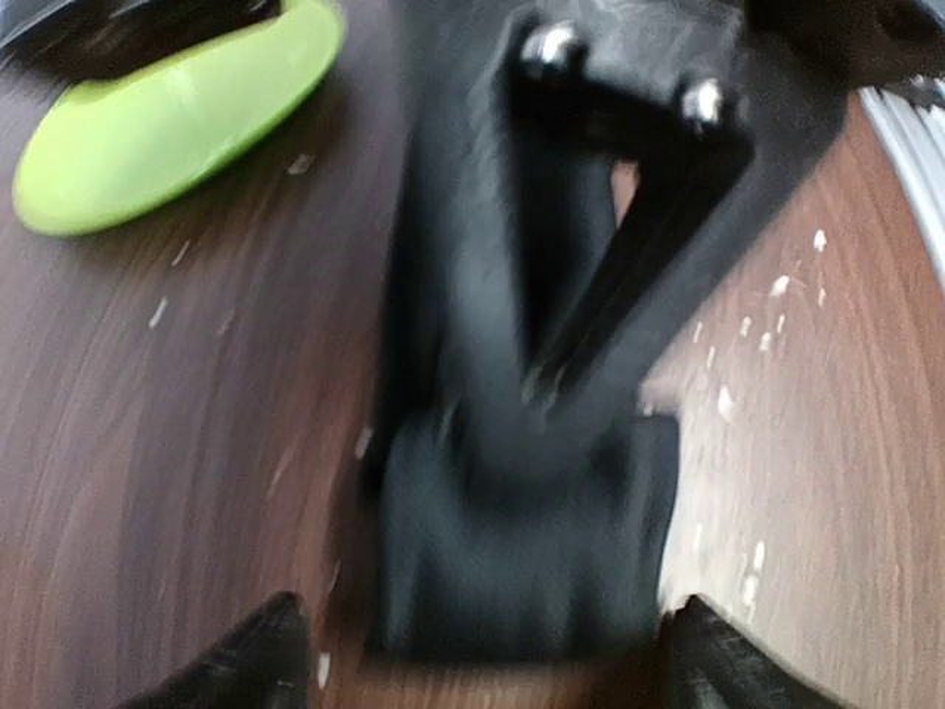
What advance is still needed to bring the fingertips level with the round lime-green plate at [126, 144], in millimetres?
~116 millimetres
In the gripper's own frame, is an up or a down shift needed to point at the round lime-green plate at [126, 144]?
up
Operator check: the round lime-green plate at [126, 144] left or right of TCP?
left
